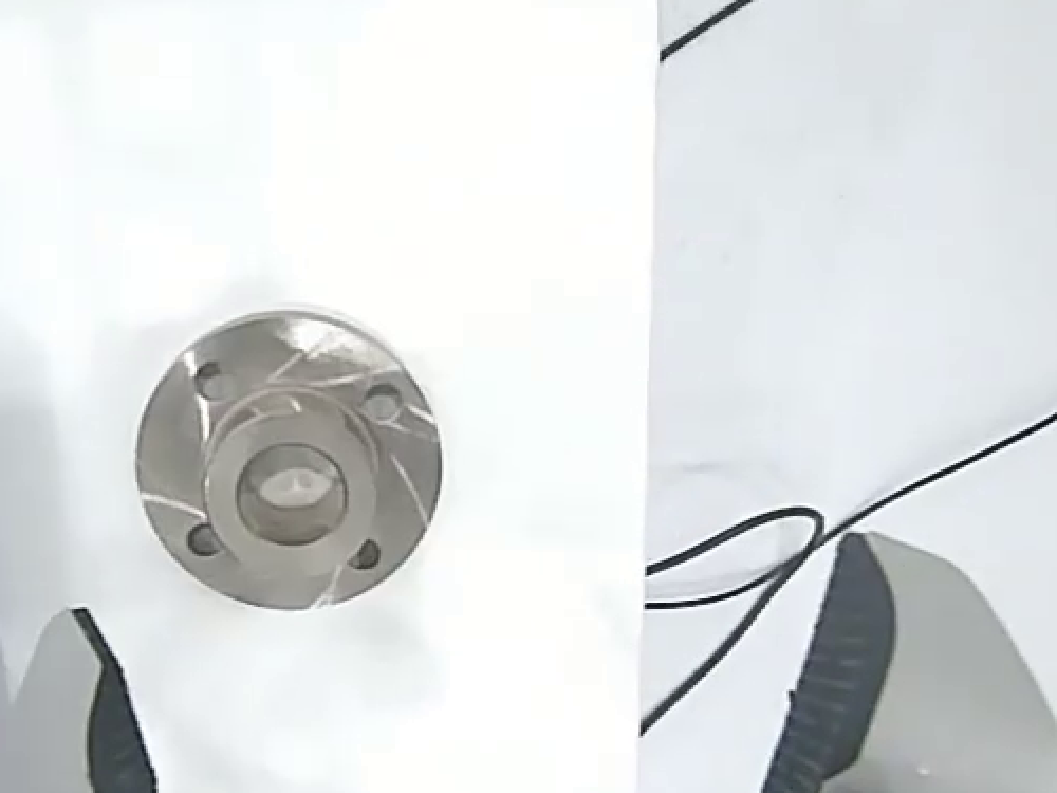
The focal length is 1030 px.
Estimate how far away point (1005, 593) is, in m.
0.932
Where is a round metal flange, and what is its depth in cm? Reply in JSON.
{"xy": [290, 468], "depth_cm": 17.8}
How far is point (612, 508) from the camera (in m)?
0.212
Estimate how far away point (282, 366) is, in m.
0.179
